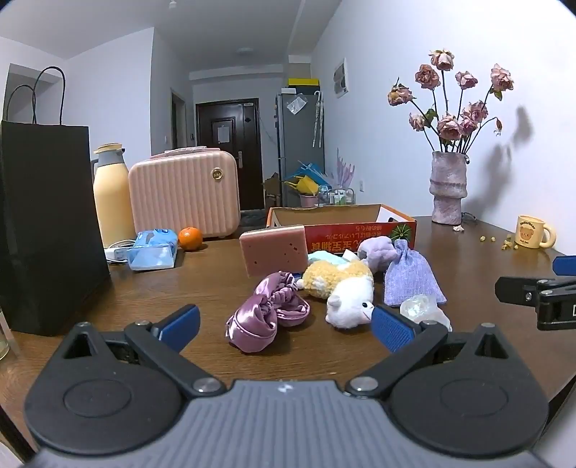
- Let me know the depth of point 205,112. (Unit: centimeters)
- 444.2 centimeters
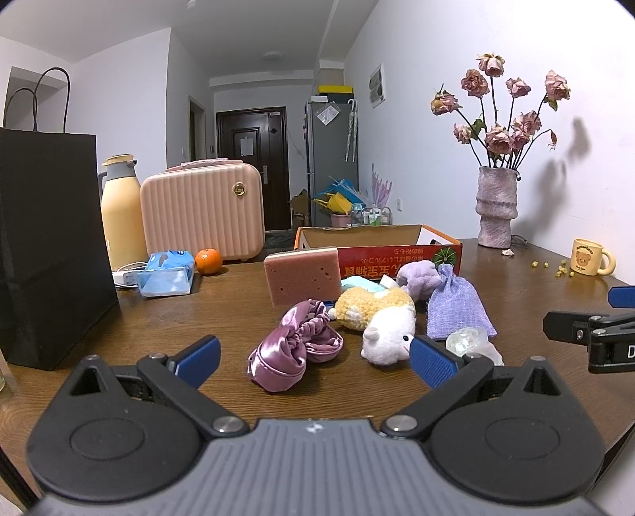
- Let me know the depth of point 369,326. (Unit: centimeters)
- 31.7 centimeters
